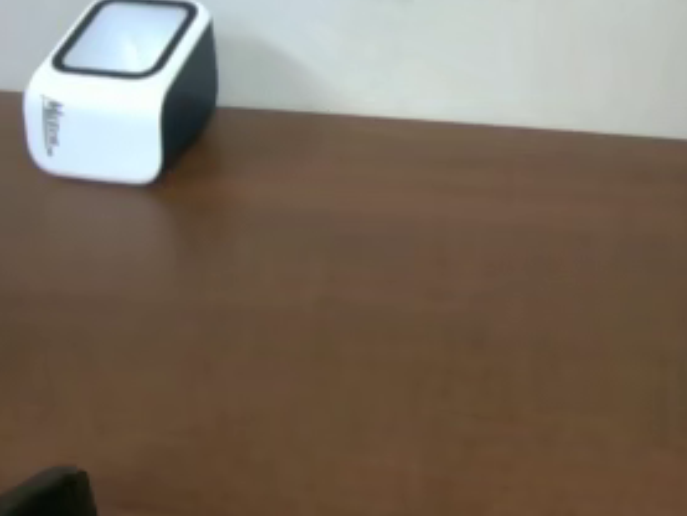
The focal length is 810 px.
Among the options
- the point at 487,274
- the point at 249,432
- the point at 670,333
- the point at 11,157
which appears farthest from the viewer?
the point at 11,157

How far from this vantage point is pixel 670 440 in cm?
32.9

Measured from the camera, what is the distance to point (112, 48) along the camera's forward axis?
0.549m

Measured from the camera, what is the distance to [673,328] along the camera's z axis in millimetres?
392

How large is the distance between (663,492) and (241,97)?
0.456 meters

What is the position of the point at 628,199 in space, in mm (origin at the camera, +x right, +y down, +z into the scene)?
(188, -38, 509)

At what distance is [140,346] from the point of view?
404 millimetres

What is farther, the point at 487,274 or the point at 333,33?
the point at 333,33

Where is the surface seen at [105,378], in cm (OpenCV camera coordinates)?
(-10.3, 5.3, 38.6)

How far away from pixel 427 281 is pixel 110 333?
0.524 feet

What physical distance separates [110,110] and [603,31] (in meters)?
0.339

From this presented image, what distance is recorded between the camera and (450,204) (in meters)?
0.510

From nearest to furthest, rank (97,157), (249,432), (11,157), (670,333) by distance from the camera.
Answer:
(249,432)
(670,333)
(97,157)
(11,157)

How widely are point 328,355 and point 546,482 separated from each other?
12.2cm

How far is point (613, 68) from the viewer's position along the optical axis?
0.570 meters

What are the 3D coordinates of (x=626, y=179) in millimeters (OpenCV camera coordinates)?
(196, -54, 533)

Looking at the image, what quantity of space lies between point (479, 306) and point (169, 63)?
259mm

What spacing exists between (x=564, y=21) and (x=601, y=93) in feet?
0.206

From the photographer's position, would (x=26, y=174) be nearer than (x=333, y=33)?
Yes

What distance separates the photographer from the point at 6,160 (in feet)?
1.906

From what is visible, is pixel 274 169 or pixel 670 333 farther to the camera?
pixel 274 169

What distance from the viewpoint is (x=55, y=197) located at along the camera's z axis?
1.752 feet

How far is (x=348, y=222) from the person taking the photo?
1.626ft
